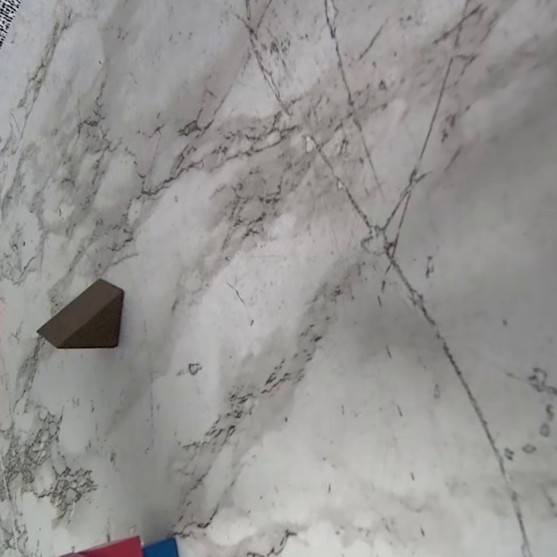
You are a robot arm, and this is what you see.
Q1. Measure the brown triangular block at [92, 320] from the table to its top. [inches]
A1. 1.0

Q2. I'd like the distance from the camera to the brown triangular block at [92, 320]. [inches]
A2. 8.8

